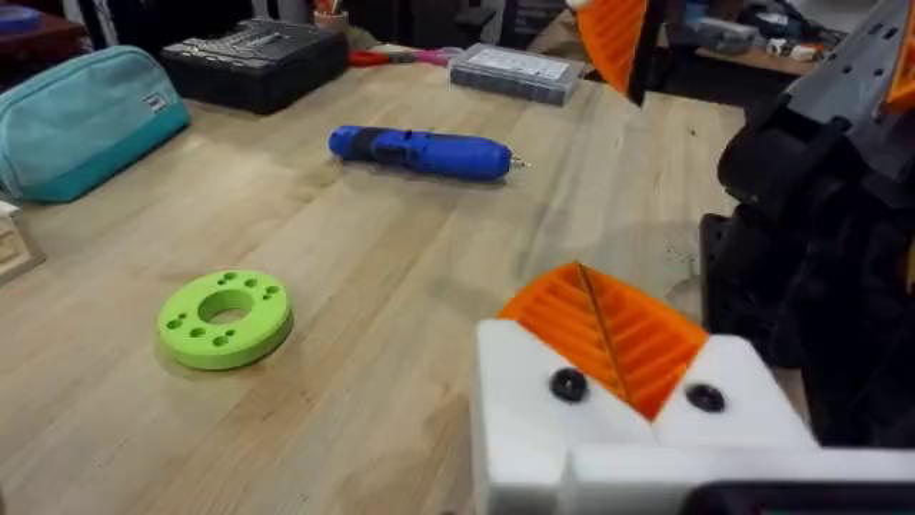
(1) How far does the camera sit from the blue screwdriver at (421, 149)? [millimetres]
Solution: Along the camera's viewing axis, the blue screwdriver at (421, 149) is 568 millimetres out.
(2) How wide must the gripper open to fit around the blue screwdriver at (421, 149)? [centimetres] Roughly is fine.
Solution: The breadth of the blue screwdriver at (421, 149) is about 5 centimetres.
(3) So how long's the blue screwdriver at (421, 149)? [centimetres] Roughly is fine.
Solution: The length of the blue screwdriver at (421, 149) is about 21 centimetres.
